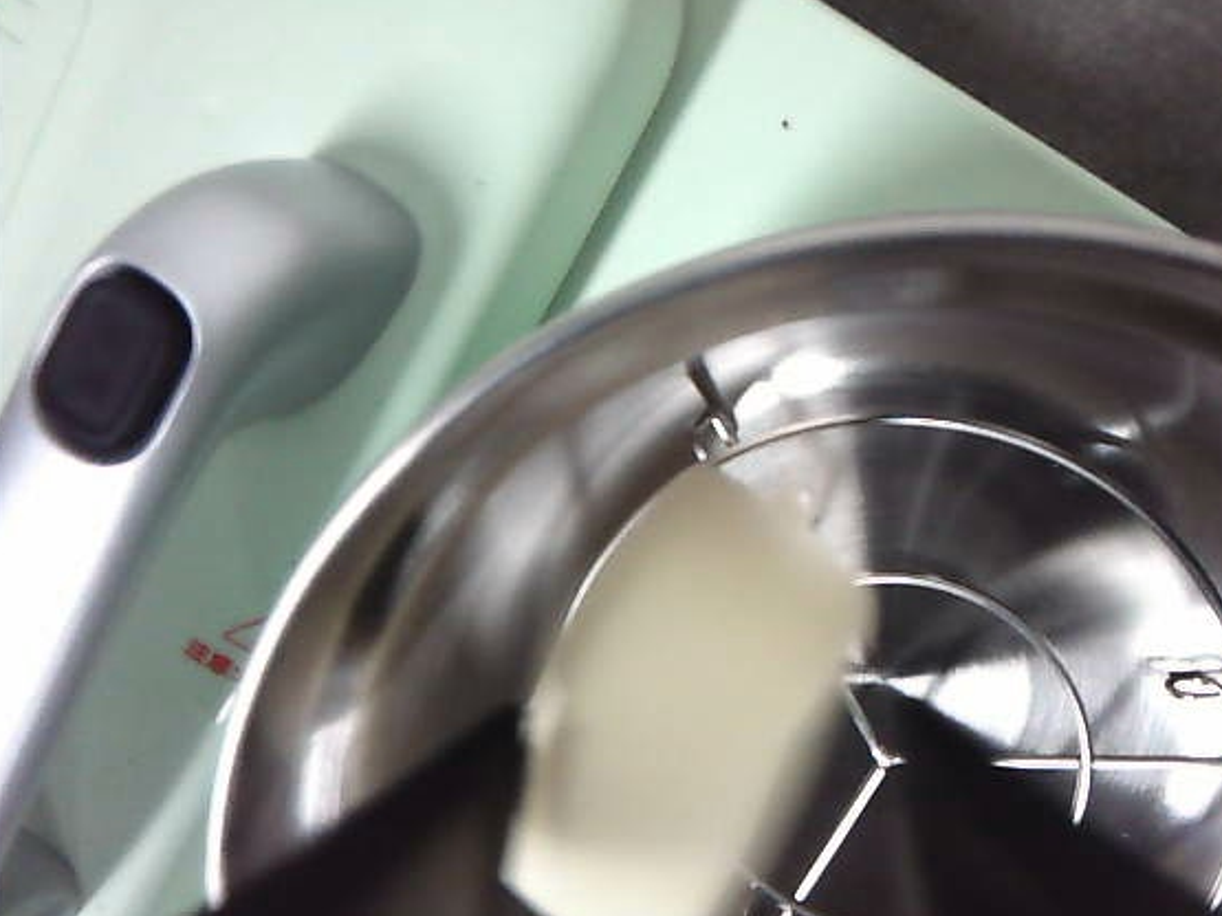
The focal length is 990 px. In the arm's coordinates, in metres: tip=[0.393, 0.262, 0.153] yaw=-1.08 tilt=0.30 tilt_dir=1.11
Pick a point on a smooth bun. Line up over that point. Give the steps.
Smooth bun: pixel (681, 725)
Spot straight below the gripper: (716, 737)
Error right in the picture ≈ -0.003 m
Error up in the picture ≈ 0.006 m
Picture right, in the arm's axes = (cos(yaw), sin(yaw)) = (cos(-1.08), sin(-1.08)) = (0.471, -0.882)
Picture up, in the arm's axes = (-sin(yaw), cos(yaw)) = (0.882, 0.471)
Move = error right · picture right + error up · picture up = -0.003 · (0.471, -0.882) + 0.006 · (0.882, 0.471) = (0.004, 0.005) m
Target = tip + move = (0.393, 0.262) + (0.004, 0.005) = (0.397, 0.267) m
Length of the move = √(0.004² + 0.005²) = 0.006 m
Lined up to begin with (within 0.02 m)? 0.006 < 0.02, so yes
